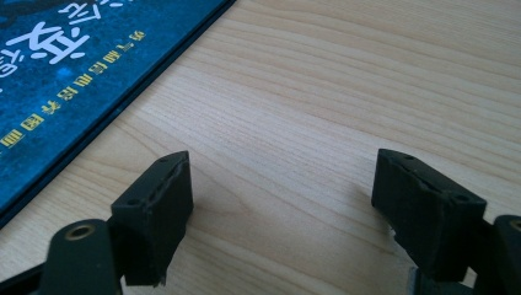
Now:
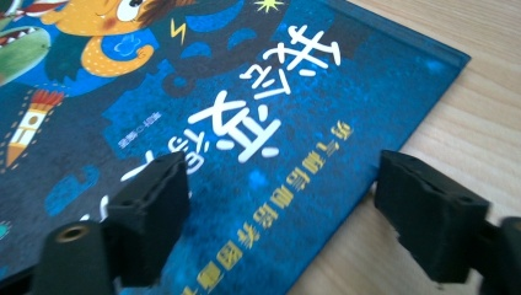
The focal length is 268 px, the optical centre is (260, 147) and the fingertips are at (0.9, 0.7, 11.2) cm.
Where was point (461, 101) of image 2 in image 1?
[236, 16]
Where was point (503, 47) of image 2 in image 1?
out of view
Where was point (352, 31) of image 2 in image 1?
out of view
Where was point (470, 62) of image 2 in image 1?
out of view
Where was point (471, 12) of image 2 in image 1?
out of view
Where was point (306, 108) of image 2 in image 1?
[112, 26]
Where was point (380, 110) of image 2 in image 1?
[168, 20]
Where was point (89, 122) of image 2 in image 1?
out of view
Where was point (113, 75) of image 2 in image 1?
out of view
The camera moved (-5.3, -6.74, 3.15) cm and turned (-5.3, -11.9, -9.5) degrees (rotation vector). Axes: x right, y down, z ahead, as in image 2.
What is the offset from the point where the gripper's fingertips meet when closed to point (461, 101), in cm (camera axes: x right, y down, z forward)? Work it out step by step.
Same point in image 1: (236, 16)
Lens distortion: small
Without the rotation = (236, 16) rotated by (5.3, 11.9, 9.5) degrees = (318, -16)
Shift in x = 318 − 461 = -143 px
Pixels from centre = 318 − 260 = 58 px
Depth = (focal length × move right − pixels from centre × move ahead) ÷ shift = (268 × (-5.3) − 58 × 3.15) ÷ (-143) = (-1420.4 − 182.7) ÷ (-143) = -1603.1 ÷ (-143) = 11.2 cm
Right of the camera = (x − centre x) × depth ÷ focal length = (461 − 260) × 11.2 ÷ 268 = 8.4 cm
Down from the camera = (y − centre y) × depth ÷ focal length = (101 − 147) × 11.2 ÷ 268 = -1.9 cm
From the fingertips = (right, down, depth) − fingertips = (8.4, -1.9, 11.2) − (0.9, 0.7, 11.2) = (7.5, -2.6, 0.0) cm
Between the fingers? no
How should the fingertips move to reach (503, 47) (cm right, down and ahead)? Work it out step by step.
Same point in image 1: out of view, so can't triangulate
Estimated depth ≈ 13.1 cm
Right of the camera = (x − centre x) × depth ÷ focal length = (503 − 260) × 13.1 ÷ 268 = 11.9 cm
Down from the camera = (y − centre y) × depth ÷ focal length = (47 − 147) × 13.1 ÷ 268 = -4.9 cm
From the fingertips = (right, down, depth) − fingertips = (11.9, -4.9, 13.1) − (0.9, 0.7, 11.2) = (11.0, -5.6, 1.9) cm
Between the fingers? no
